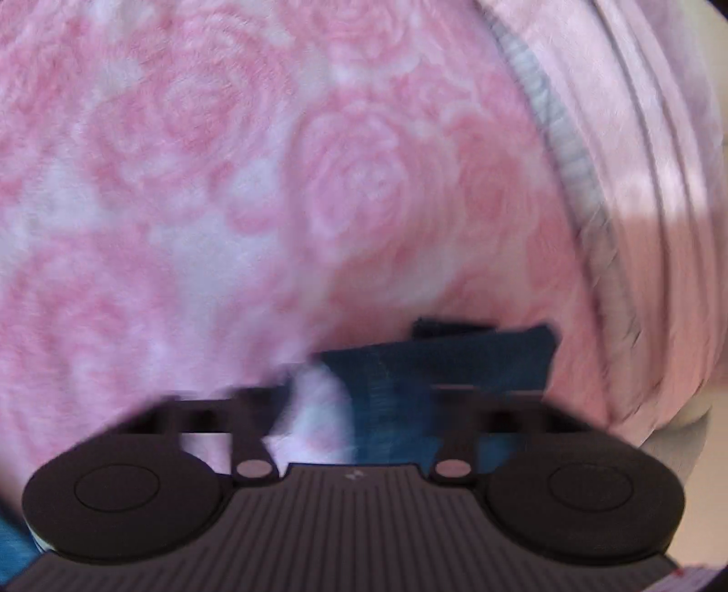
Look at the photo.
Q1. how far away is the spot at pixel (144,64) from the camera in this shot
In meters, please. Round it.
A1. It's roughly 0.12 m from the lens.

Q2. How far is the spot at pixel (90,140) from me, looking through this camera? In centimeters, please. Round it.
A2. It's about 11 cm away.

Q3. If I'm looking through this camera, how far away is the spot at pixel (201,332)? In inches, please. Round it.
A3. I'd say 6 in.

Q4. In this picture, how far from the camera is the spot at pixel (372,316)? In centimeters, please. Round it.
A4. Its depth is about 21 cm.

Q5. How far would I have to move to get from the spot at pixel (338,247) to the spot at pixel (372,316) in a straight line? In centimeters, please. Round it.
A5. I'd say 5 cm.

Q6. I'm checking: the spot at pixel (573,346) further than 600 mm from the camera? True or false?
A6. False.

